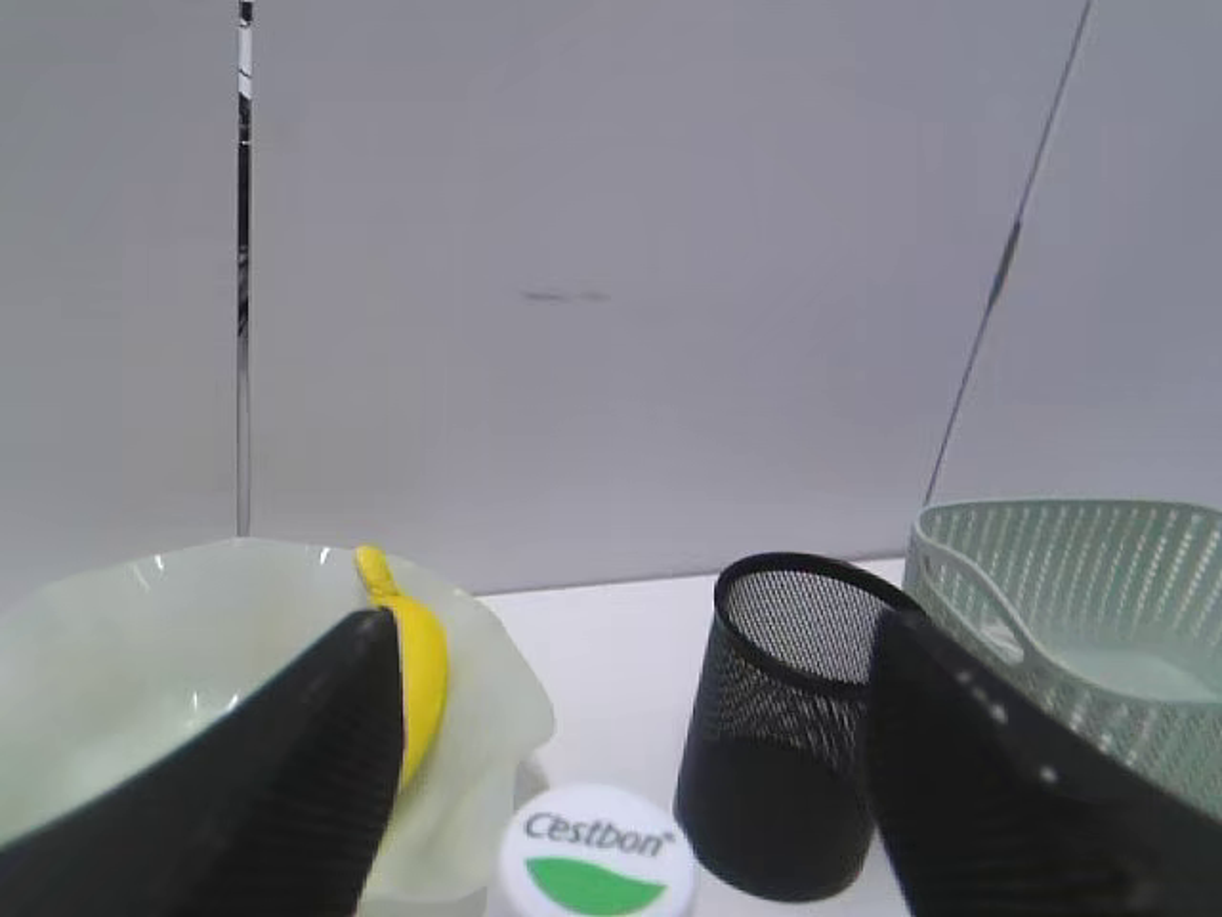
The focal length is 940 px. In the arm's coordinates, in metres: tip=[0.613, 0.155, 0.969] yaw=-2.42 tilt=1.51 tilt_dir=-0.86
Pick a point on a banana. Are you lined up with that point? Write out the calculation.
Banana: at (422, 639)
Going straight down, the gripper lands at: (582, 894)
Offset right in the picture ~ -0.052 m
Offset up in the picture ~ 0.207 m
Picture right, in the arm's axes = (cos(yaw), sin(yaw)) = (cos(-2.42), sin(-2.42)) = (-0.751, -0.661)
Picture up, in the arm's axes = (-sin(yaw), cos(yaw)) = (0.661, -0.751)
Move = offset right * picture right + offset up * picture up = -0.052 * (-0.751, -0.661) + 0.207 * (0.661, -0.751) = (0.176, -0.121) m
Goal = tip + move = (0.613, 0.155) + (0.176, -0.121) = (0.789, 0.034) m
Length of the move = sqrt(0.176**2 + (-0.121)**2) = 0.214 m
Lined up (within 0.02 m)? 0.214 >= 0.02, so no
